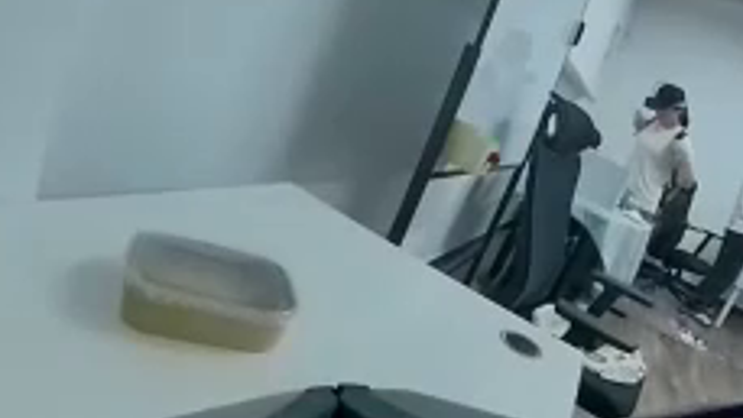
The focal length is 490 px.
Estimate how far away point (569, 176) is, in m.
1.54
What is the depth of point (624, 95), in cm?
455.8
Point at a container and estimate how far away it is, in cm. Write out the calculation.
Position in the image: (209, 290)
Edges: (123, 278), (295, 312)
Size in pixels = sqrt((295 - 123)^2 + (312 - 278)^2) = 175 px
Actual size: about 15.4 cm
Depth = focal length * actual size / size in pixels = 490 * 15.4 / 175 = 43.1 cm
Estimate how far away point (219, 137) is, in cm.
100.3
